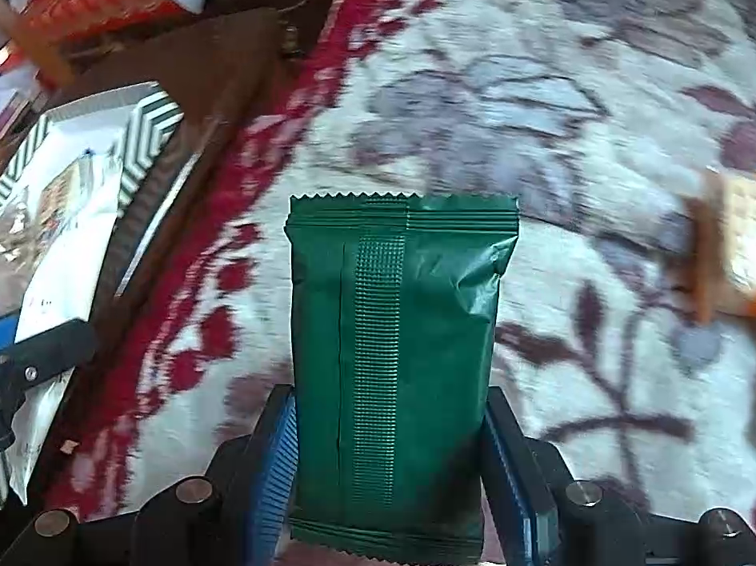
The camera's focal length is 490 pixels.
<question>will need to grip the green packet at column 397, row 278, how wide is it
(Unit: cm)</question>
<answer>4.2 cm</answer>
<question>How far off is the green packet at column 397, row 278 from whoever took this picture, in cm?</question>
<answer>10.2 cm</answer>
